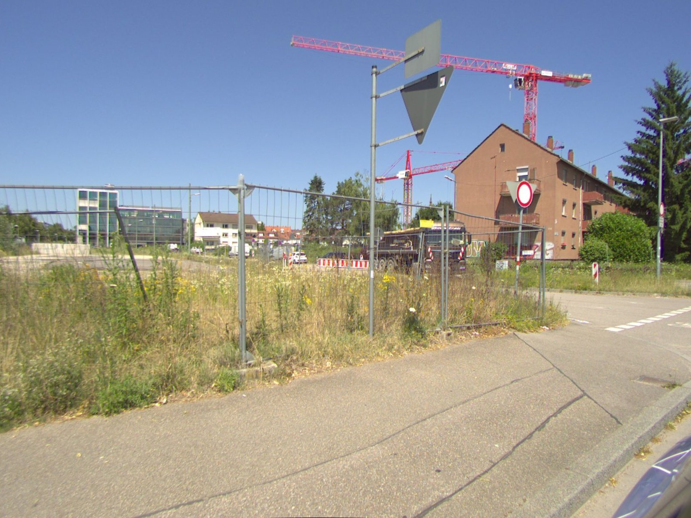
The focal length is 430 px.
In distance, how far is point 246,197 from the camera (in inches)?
172

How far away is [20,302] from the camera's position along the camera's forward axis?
4.50 m

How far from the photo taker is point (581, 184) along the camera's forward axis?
142 feet

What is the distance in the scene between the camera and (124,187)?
13.8ft

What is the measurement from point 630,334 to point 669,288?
1173cm

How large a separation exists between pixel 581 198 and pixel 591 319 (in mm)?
37743

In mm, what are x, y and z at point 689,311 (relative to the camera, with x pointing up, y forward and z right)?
(-1391, 12401, 9458)

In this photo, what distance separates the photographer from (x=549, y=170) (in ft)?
124

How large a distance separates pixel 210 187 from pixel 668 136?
47.9 m

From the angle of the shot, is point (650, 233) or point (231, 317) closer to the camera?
point (231, 317)

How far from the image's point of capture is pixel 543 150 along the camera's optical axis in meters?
38.0

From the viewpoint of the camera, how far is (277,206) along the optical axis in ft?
15.4

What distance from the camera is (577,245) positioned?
42237 mm

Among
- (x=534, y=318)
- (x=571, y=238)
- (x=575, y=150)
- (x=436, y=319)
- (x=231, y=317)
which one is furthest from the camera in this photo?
(x=575, y=150)

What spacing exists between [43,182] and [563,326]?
8885 millimetres

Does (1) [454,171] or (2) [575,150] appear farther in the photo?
(2) [575,150]

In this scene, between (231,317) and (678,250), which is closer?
(231,317)

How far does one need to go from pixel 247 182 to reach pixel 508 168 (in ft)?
130

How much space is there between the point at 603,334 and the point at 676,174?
132 ft

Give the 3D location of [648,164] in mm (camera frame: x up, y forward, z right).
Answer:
(8399, 40900, 27676)

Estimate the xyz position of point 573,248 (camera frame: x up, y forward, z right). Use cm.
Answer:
(92, 4146, 2127)

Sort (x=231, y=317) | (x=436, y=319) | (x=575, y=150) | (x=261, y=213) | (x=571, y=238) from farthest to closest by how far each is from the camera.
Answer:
(x=575, y=150)
(x=571, y=238)
(x=436, y=319)
(x=231, y=317)
(x=261, y=213)

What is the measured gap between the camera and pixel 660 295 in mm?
16917
